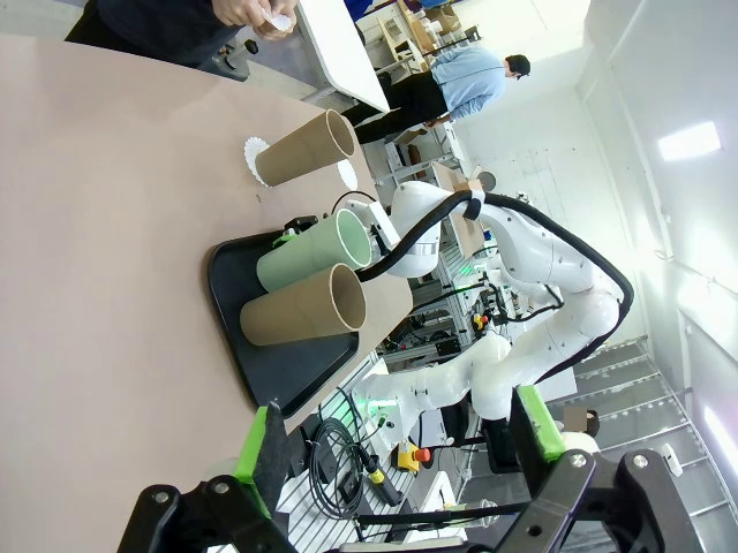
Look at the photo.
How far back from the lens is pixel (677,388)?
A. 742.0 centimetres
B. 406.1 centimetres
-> B. 406.1 centimetres
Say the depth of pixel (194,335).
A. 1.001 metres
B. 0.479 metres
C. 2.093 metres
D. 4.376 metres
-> B. 0.479 metres
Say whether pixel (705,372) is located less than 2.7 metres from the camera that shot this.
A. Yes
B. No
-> B. No
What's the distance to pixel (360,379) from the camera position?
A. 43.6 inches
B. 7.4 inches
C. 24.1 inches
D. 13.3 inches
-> A. 43.6 inches
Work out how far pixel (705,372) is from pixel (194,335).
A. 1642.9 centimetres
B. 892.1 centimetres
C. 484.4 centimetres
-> C. 484.4 centimetres
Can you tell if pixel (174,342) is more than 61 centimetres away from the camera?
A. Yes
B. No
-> B. No
